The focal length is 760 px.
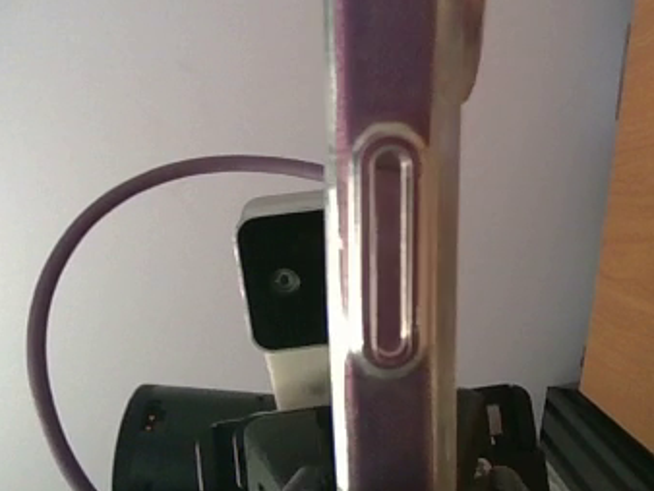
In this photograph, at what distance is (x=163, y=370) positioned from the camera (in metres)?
0.699

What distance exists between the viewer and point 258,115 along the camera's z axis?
677 mm

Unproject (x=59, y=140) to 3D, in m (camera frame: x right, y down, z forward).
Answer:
(-0.232, -0.092, 0.681)

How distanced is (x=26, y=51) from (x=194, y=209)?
19.7cm

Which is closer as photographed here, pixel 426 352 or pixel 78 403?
pixel 426 352

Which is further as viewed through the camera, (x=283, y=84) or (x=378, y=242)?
(x=283, y=84)

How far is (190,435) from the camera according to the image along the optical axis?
0.960ft

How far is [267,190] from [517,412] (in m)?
0.476

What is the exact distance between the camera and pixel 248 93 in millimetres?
675

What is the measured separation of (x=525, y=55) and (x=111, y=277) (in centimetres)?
42.0

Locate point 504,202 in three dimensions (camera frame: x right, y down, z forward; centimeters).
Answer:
(16.3, -4.0, 68.3)

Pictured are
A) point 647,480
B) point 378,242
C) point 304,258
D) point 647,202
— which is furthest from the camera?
point 647,202

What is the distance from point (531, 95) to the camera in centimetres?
67.2

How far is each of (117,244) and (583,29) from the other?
18.04 inches

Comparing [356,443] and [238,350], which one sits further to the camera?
[238,350]

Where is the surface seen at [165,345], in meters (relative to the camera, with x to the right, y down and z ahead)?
(-0.144, 0.089, 0.697)

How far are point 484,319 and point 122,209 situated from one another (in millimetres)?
339

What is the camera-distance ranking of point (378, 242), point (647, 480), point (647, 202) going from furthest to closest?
point (647, 202) → point (647, 480) → point (378, 242)

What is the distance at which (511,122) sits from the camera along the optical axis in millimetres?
676

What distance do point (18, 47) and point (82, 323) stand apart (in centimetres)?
24.6

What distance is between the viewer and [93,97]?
677 millimetres

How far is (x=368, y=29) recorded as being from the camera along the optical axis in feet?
0.185

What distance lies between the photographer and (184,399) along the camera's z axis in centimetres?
30.6
